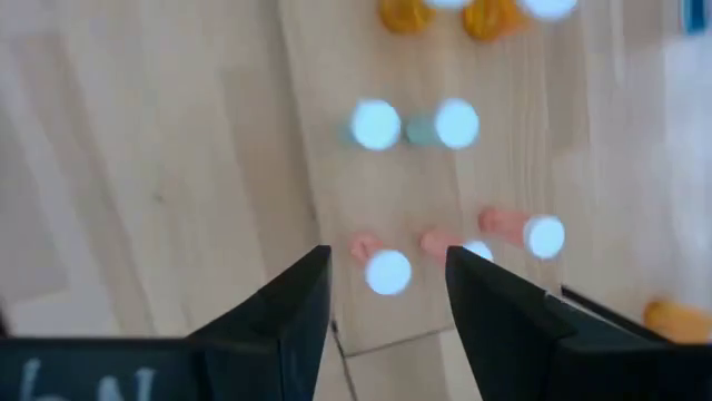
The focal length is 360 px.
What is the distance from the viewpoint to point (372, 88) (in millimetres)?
254

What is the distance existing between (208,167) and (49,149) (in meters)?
0.11

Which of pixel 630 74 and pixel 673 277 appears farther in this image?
pixel 673 277

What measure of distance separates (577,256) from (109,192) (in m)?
0.43

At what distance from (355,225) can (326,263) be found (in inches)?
6.91

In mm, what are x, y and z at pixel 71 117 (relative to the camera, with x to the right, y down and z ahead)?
(-202, -59, 255)

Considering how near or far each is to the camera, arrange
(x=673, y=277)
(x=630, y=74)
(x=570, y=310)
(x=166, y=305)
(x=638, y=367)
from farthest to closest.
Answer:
(x=673, y=277), (x=630, y=74), (x=166, y=305), (x=570, y=310), (x=638, y=367)

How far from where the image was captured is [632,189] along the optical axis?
0.37 metres

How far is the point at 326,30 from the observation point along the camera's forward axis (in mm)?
241

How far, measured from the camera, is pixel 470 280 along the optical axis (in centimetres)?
8.8

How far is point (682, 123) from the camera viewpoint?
37.7cm

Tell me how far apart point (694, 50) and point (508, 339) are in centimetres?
47.3

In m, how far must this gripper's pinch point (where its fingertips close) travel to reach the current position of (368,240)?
0.16

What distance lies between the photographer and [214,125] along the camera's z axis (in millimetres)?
276

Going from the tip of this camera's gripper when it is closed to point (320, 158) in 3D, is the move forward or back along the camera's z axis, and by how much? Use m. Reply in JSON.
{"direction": "forward", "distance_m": 0.143}

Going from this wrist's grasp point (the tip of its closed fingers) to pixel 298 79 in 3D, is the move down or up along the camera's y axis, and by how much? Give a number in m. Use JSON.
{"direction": "up", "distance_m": 0.099}

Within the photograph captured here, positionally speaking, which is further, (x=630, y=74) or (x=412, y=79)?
(x=630, y=74)

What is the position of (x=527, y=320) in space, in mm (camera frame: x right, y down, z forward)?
(31, 21, 64)

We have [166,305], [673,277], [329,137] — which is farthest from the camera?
[673,277]

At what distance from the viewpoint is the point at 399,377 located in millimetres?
342

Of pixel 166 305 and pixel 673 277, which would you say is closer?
pixel 166 305

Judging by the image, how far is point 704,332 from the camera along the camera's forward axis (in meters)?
0.34

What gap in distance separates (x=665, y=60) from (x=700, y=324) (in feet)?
0.86

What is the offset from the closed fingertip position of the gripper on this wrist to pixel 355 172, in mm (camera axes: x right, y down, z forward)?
(-9, -39, 150)

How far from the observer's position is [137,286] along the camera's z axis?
279 millimetres

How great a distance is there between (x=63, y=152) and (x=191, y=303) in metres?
0.14

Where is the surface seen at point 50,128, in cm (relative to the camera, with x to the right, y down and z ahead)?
(-21.5, -5.1, 25.3)
